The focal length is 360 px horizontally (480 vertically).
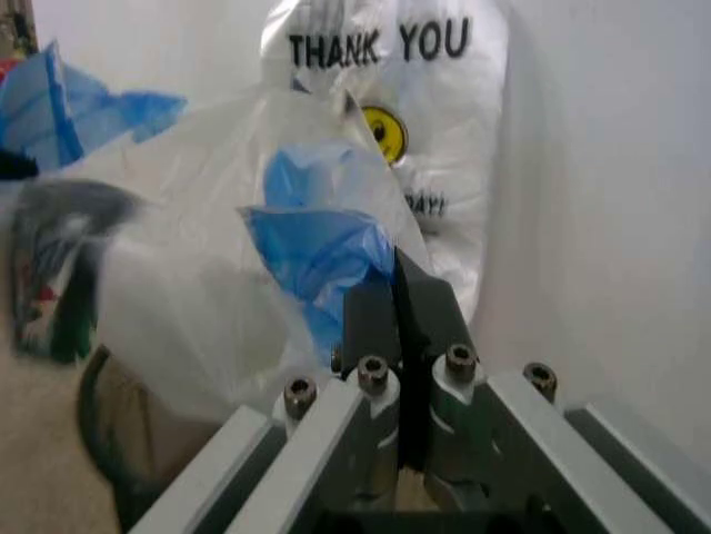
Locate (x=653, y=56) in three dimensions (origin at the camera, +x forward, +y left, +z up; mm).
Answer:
(355, -301, 160)

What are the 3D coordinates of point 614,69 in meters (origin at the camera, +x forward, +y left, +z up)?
(0.370, -0.273, 0.156)

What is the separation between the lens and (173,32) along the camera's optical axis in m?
0.609

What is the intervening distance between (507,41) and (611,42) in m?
0.107

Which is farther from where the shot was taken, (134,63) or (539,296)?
(134,63)

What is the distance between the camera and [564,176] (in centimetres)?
40.5

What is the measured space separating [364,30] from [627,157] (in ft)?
1.032

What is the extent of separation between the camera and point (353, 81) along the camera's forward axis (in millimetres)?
463

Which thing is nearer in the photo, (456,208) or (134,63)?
(456,208)

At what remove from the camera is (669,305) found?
0.384m

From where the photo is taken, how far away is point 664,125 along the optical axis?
0.361 m

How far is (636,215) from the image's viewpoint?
0.383 metres

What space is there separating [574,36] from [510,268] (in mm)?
201

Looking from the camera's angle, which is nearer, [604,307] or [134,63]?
[604,307]

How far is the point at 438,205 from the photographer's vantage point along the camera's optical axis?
41.9 cm

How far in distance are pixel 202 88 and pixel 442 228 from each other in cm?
44.6

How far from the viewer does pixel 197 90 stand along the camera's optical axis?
23.95 inches

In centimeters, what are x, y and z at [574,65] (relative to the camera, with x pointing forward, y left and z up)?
(38.3, -23.9, 16.5)

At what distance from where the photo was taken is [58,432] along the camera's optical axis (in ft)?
1.830

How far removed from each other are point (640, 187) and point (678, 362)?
0.151 m
